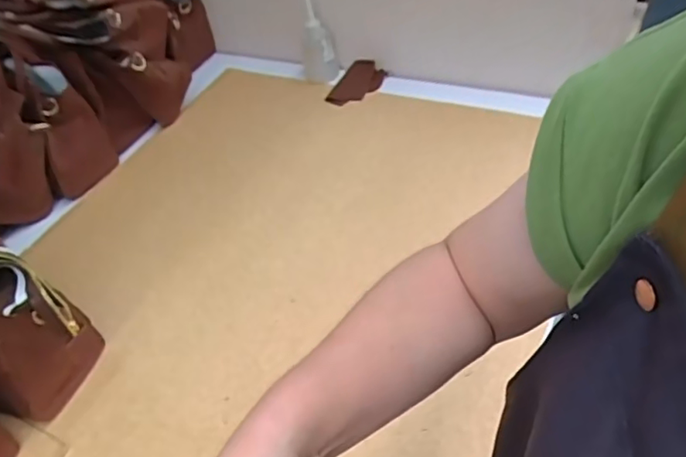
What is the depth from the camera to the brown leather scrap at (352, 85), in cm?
109.4
